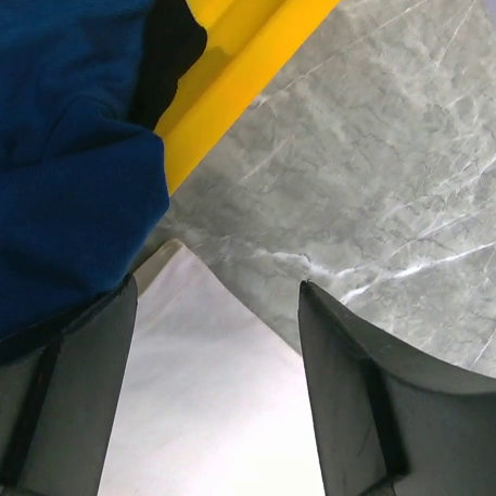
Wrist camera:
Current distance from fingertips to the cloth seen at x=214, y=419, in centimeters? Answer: 11.4 centimeters
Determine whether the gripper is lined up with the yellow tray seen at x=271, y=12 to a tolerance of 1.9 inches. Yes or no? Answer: No
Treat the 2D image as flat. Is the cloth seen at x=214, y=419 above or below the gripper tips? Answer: Below
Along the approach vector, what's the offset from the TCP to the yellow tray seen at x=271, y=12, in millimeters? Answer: 47 millimeters
